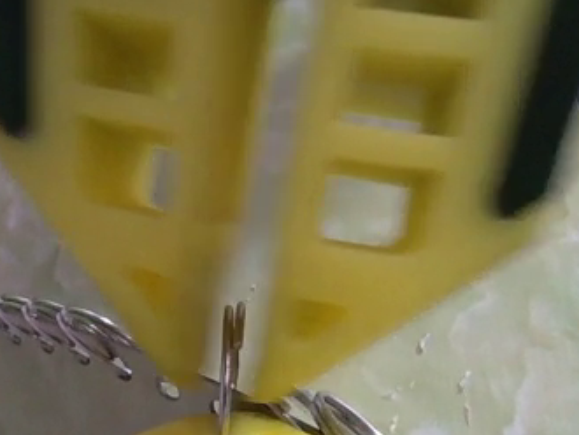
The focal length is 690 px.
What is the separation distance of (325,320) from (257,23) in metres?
0.03

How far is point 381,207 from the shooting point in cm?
27.5

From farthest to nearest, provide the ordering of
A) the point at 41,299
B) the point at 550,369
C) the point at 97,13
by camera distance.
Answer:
the point at 41,299, the point at 550,369, the point at 97,13

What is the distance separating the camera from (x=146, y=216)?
72 millimetres

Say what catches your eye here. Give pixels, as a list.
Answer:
- keyring (4, 314)

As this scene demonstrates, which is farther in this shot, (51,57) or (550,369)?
(550,369)

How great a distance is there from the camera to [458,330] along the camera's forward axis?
0.23m

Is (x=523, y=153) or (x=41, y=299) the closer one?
(x=523, y=153)

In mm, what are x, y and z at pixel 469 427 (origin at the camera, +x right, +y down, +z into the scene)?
(52, 62, 212)

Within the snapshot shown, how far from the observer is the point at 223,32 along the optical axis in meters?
0.07

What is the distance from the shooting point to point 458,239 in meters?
0.07

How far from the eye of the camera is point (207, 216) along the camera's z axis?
0.07 m

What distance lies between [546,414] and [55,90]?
0.619 feet

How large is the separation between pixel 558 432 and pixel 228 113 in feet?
0.58

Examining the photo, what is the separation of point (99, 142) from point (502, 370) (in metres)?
0.18

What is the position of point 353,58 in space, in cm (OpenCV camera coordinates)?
(0.6, -1.5, 6.4)

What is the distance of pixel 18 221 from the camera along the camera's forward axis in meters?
0.29

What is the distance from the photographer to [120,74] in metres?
0.07
